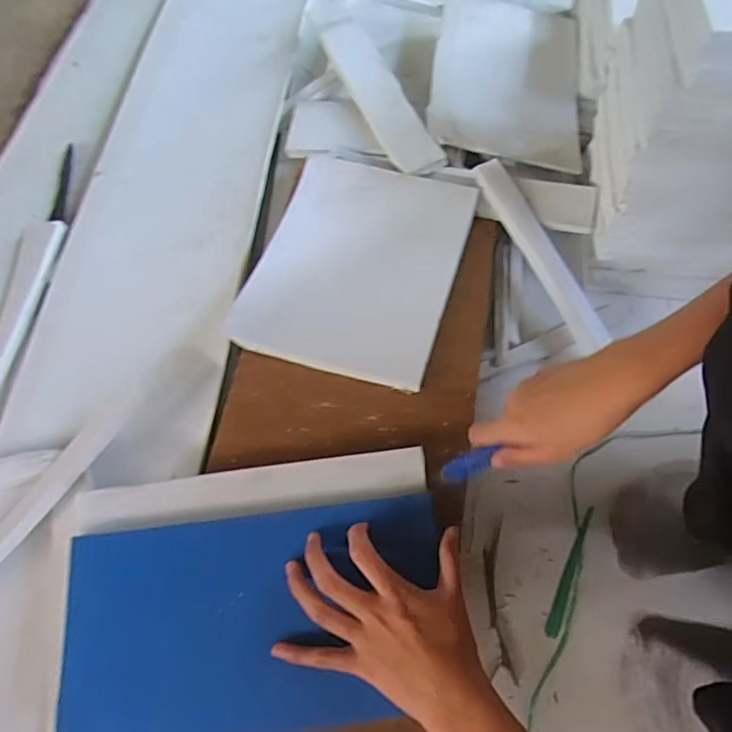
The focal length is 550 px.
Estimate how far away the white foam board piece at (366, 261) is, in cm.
54.1
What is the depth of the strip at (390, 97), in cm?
61.2
